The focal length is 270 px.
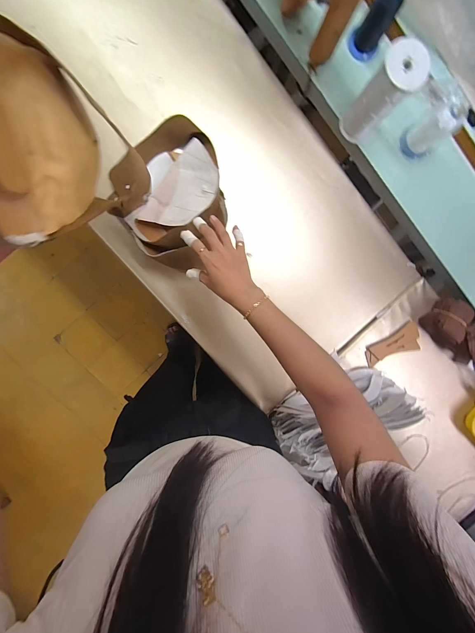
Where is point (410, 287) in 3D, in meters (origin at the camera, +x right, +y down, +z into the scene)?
(0.428, -0.070, 0.666)

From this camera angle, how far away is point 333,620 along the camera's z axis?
0.514 feet

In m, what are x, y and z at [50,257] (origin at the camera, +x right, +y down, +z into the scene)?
(-0.842, -0.263, 1.223)

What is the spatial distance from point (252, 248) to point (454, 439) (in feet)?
2.452

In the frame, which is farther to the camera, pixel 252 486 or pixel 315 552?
pixel 252 486

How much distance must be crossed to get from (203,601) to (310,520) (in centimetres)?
9.4

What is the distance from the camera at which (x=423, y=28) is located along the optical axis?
576 millimetres

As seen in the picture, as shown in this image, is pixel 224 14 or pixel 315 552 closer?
pixel 315 552

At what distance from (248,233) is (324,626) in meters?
0.623

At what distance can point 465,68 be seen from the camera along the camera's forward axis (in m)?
0.598

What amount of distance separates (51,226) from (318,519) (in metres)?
0.467

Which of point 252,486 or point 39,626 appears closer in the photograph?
point 39,626

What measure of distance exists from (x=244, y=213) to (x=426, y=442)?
744mm

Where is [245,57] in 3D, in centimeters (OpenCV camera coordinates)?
(1.9, -55.5, 59.0)

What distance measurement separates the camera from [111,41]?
0.559 metres

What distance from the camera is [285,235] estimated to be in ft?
2.154

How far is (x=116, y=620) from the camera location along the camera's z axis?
158mm

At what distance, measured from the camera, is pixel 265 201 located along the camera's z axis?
64.5 cm

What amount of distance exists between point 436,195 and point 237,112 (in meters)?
0.532

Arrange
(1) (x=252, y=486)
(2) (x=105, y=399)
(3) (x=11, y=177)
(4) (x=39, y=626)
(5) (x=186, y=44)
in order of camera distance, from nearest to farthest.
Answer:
(4) (x=39, y=626) < (1) (x=252, y=486) < (3) (x=11, y=177) < (5) (x=186, y=44) < (2) (x=105, y=399)

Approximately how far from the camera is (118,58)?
56.2 centimetres

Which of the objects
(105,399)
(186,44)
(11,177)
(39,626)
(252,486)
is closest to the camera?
(39,626)

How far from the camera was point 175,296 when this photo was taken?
61.3cm
